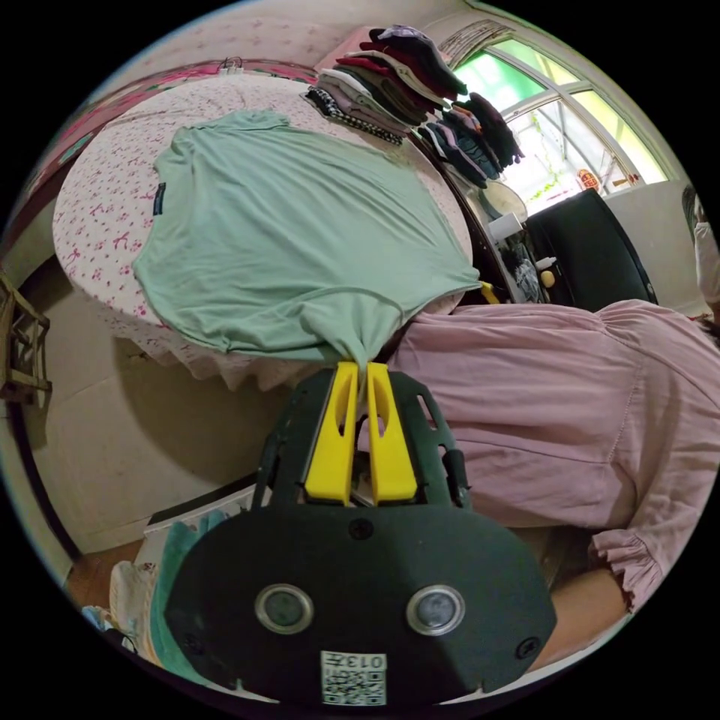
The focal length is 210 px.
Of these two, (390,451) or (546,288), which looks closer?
(390,451)

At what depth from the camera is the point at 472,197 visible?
2.278ft

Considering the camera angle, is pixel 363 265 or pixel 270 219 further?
pixel 363 265

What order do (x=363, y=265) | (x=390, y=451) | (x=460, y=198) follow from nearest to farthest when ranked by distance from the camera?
(x=390, y=451) → (x=363, y=265) → (x=460, y=198)

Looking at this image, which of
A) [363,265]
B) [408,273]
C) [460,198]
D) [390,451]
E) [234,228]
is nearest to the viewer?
[390,451]

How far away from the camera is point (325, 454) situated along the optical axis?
7.1 centimetres

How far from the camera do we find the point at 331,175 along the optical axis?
26.7 centimetres

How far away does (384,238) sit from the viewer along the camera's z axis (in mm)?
305

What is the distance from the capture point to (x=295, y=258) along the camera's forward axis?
0.695 ft

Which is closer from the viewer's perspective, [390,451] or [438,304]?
[390,451]

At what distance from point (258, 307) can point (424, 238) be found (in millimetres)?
358

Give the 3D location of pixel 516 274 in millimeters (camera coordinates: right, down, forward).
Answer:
(633, -377, 688)

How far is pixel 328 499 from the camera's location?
0.193ft

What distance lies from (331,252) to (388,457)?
0.248 m

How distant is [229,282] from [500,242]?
0.965m

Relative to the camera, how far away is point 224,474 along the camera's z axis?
64.9 centimetres

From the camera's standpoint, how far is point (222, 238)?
0.168m

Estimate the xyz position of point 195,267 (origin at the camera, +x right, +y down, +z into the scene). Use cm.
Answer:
(-16.1, -9.4, 15.1)

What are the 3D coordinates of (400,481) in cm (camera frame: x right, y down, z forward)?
(1.3, 3.8, 6.3)

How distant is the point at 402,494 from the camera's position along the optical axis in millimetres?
60

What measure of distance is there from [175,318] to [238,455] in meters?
0.757

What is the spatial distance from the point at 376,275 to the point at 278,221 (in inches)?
5.77

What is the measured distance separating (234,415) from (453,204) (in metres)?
1.108
